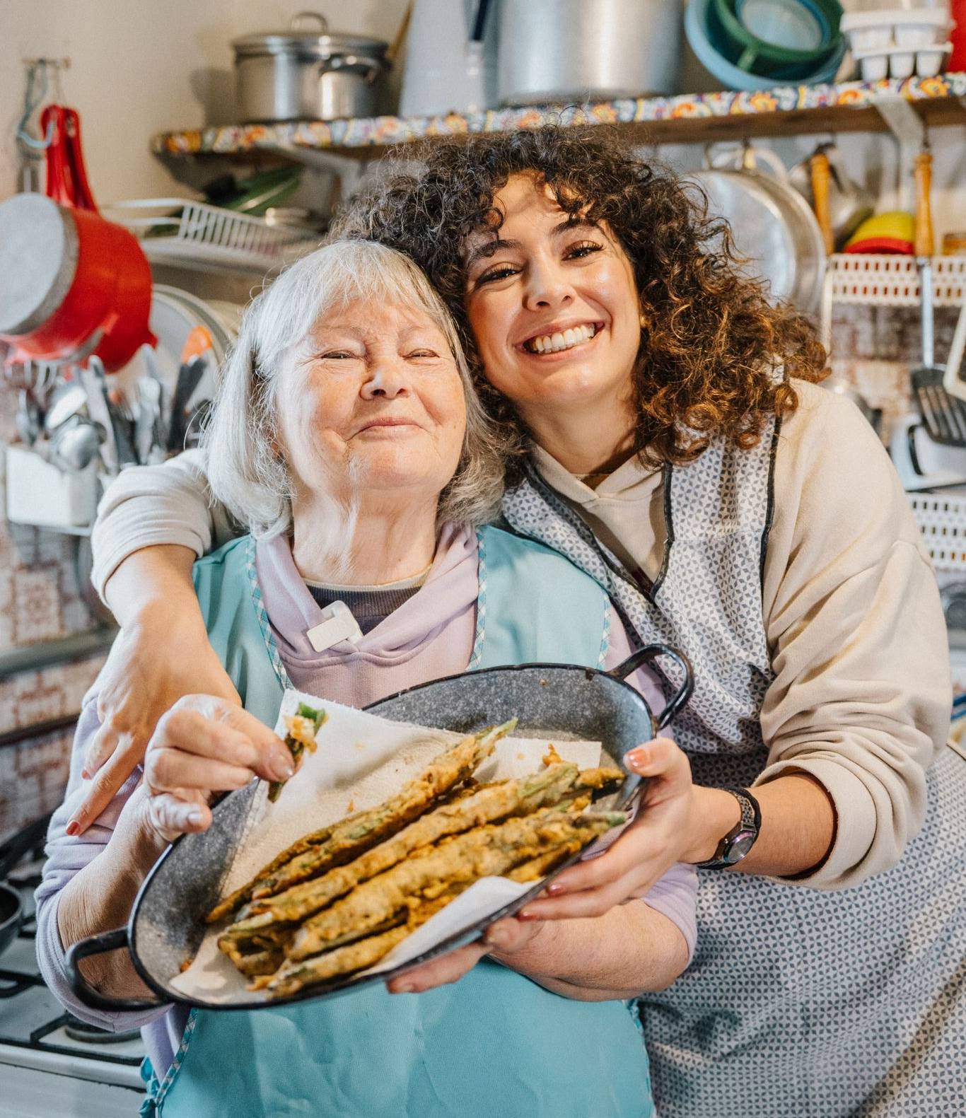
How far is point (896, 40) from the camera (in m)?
1.728
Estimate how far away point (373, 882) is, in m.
0.868
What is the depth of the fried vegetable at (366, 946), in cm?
67.2
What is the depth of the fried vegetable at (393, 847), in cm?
77.8
